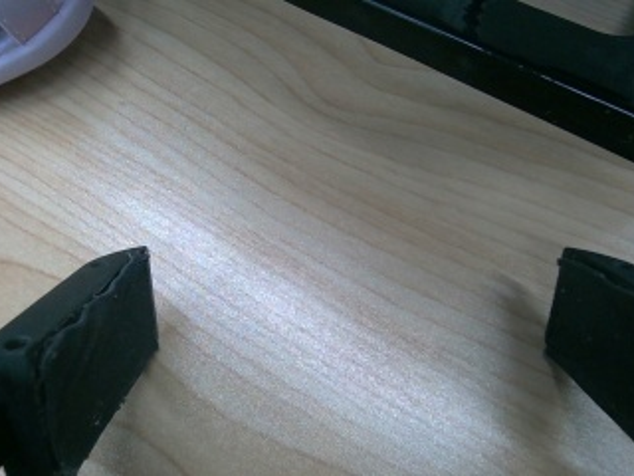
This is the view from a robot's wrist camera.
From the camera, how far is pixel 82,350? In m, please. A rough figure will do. 0.06m
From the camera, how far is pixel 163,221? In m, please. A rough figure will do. 0.11m
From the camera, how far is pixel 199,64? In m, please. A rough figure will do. 0.14m
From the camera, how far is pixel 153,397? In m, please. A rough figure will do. 0.09m
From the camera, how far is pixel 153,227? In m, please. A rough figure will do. 0.11m
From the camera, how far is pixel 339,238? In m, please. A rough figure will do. 0.11m
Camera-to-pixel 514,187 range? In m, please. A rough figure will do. 0.12m
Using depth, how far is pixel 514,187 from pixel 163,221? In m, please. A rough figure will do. 0.10m
